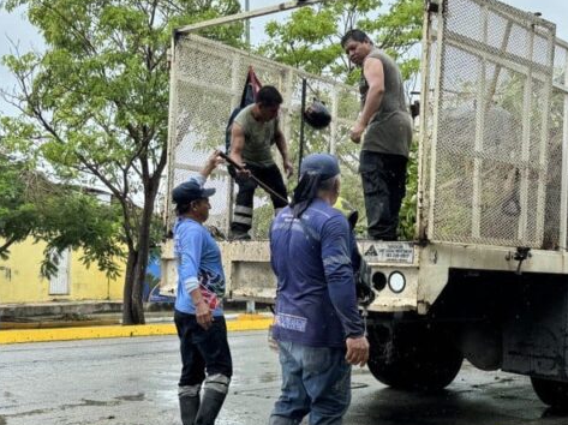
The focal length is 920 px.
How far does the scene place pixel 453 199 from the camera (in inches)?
231

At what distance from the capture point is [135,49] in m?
17.9

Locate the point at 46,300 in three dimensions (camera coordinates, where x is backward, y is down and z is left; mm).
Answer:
(-30945, 2894, 7666)

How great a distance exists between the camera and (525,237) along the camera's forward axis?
6.38 meters

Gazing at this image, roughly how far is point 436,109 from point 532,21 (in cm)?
138

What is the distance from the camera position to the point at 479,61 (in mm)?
6015

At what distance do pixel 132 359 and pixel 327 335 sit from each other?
767cm

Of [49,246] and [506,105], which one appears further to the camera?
[49,246]

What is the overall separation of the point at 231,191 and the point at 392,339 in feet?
6.19

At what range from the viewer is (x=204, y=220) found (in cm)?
629

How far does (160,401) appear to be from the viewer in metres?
8.25

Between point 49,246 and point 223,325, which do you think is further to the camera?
point 49,246

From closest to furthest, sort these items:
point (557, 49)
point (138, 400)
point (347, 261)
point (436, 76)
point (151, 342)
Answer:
point (347, 261), point (436, 76), point (557, 49), point (138, 400), point (151, 342)

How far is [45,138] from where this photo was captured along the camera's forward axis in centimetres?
1834

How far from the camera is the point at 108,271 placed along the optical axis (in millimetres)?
21680

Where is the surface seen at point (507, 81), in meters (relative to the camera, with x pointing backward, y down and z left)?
(-6.28, -0.92, -1.55)

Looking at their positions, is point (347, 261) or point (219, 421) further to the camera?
point (219, 421)

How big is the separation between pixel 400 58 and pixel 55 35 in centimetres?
685

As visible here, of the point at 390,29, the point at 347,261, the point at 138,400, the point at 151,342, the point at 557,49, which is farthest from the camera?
the point at 390,29

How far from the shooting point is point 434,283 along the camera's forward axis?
5.68 metres

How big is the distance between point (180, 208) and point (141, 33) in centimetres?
1207

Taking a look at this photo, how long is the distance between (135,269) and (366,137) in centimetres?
1378

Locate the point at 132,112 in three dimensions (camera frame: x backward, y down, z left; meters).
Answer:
(-17.11, -1.80, 2.70)
